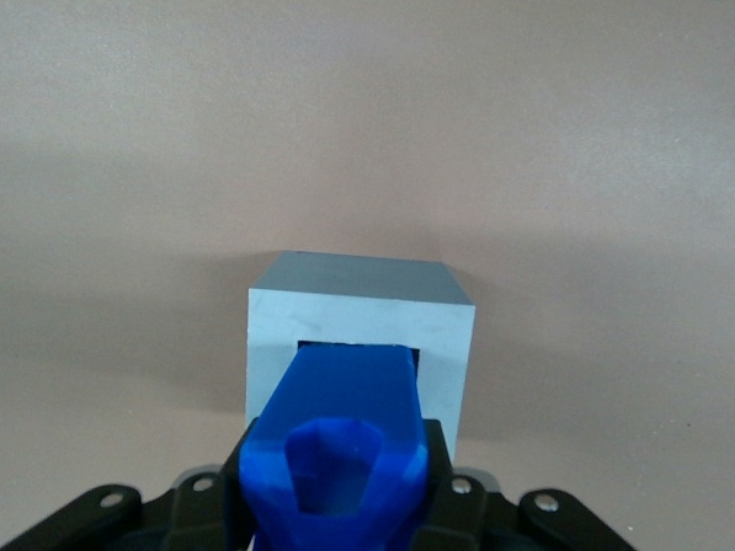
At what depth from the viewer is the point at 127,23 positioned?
23.3 centimetres

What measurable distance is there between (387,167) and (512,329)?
0.118 m

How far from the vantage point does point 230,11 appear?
0.232 metres

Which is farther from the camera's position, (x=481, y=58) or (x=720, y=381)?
(x=720, y=381)

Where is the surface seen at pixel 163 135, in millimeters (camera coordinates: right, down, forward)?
(-105, -72, 246)

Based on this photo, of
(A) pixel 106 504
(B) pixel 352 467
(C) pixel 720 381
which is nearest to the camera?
(A) pixel 106 504

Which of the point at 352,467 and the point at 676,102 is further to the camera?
the point at 676,102

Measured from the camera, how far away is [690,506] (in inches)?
12.05

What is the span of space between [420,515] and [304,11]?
227 mm

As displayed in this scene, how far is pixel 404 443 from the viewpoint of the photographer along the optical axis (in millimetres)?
119

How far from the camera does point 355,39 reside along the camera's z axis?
0.236 metres

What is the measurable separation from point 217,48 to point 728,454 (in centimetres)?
38.8

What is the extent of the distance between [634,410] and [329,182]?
23.2 centimetres

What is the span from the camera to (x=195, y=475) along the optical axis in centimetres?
11.2

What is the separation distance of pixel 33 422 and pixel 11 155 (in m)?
0.154

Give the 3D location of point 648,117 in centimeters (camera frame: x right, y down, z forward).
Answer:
(15.0, -8.5, 24.6)

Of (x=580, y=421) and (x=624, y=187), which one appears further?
(x=580, y=421)

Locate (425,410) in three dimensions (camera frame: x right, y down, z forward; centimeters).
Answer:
(2.4, 5.7, 20.0)

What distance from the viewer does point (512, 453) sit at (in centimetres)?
29.5

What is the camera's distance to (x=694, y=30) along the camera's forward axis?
0.236 metres

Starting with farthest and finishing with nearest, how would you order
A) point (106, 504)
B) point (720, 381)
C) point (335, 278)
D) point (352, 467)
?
point (720, 381), point (335, 278), point (352, 467), point (106, 504)

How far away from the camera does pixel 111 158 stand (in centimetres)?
24.8

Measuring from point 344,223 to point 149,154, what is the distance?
0.351ft
